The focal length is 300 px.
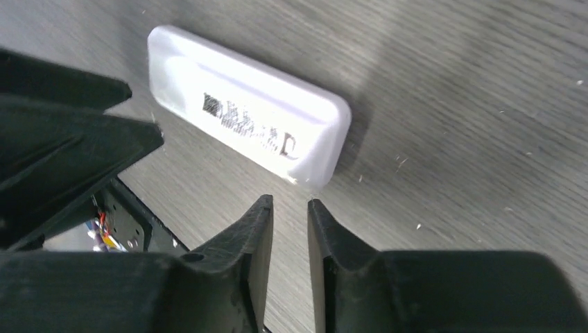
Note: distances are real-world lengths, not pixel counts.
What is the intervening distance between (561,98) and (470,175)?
0.126ft

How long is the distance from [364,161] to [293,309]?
0.137m

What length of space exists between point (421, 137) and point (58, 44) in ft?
1.075

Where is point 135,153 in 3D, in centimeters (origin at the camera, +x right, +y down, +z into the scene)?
(-8.1, -0.7, 15.1)

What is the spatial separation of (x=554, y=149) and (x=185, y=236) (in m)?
0.266

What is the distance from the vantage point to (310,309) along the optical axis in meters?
0.209

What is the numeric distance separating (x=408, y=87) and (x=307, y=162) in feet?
0.171

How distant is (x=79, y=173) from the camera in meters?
0.139

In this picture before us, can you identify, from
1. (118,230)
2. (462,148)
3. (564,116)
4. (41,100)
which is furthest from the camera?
(118,230)

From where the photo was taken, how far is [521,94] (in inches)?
3.98

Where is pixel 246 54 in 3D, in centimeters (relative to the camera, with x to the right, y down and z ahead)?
(-2.6, -6.0, 15.9)

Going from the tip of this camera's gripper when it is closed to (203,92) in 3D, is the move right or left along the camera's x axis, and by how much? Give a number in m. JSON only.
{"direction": "left", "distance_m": 0.046}

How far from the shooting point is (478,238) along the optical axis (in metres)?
0.127

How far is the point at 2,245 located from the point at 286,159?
0.124 meters

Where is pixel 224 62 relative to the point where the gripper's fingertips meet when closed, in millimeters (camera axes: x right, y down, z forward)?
(-33, -69, 1)

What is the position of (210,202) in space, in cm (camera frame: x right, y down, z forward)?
(-6.6, 2.7, 23.0)

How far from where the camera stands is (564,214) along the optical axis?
10.6 centimetres

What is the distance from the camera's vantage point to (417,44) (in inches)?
4.44

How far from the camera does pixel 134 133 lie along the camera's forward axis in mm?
147

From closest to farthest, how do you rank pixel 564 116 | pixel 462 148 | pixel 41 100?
pixel 564 116, pixel 462 148, pixel 41 100

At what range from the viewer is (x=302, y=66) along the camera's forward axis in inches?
5.64

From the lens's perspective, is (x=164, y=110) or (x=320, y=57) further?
(x=164, y=110)

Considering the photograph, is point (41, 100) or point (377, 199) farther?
point (41, 100)

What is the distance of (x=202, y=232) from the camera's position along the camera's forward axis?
0.254 m

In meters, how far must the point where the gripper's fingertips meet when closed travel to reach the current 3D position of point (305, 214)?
0.032

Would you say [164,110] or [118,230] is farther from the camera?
[118,230]

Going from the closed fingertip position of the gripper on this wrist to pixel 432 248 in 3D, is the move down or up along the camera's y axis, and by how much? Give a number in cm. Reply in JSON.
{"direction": "down", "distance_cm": 2.1}
